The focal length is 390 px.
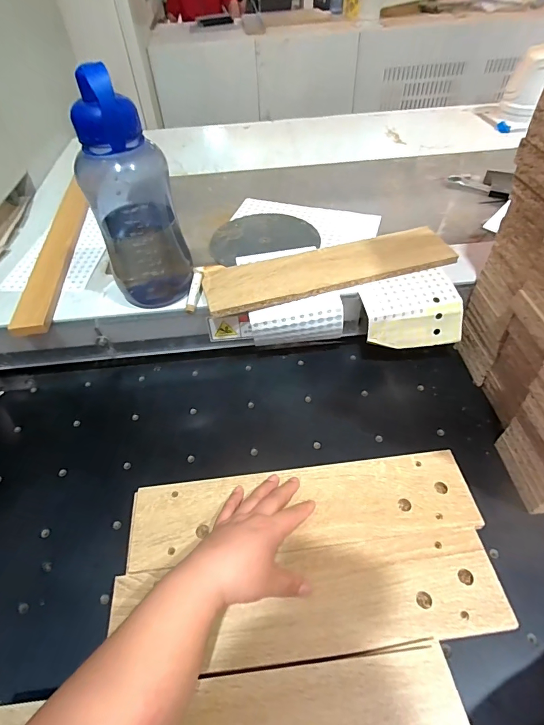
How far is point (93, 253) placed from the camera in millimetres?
633

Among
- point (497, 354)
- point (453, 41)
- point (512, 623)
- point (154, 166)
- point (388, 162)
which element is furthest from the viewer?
point (453, 41)

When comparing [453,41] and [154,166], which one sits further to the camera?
[453,41]

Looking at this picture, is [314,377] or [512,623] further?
[314,377]

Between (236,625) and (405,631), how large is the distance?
6.08 inches

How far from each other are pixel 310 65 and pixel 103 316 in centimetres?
184.3

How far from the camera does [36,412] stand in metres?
0.564

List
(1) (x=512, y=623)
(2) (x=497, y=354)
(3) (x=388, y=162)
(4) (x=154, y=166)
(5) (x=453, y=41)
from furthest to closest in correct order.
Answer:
(5) (x=453, y=41)
(3) (x=388, y=162)
(2) (x=497, y=354)
(4) (x=154, y=166)
(1) (x=512, y=623)

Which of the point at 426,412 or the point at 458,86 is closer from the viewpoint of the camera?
the point at 426,412

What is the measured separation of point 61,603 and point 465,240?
0.725 m

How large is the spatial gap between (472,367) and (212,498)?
0.411 m

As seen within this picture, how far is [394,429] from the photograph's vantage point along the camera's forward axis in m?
0.528

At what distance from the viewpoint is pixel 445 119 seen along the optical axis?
0.923 m

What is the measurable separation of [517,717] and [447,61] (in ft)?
7.690

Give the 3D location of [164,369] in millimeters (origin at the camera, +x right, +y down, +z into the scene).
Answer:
(-170, 10, 617)

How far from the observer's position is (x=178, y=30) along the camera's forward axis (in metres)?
1.807

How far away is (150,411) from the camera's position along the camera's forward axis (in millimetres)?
562

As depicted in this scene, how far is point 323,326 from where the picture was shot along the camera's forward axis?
56.1 centimetres

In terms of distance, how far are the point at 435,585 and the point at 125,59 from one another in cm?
182.2

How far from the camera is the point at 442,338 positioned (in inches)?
22.00

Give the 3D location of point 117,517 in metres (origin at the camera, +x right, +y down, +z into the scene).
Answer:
(-0.182, 0.183, 0.461)

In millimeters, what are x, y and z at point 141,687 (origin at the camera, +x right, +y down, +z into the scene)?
(-89, 222, 268)

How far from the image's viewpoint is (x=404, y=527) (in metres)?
0.419
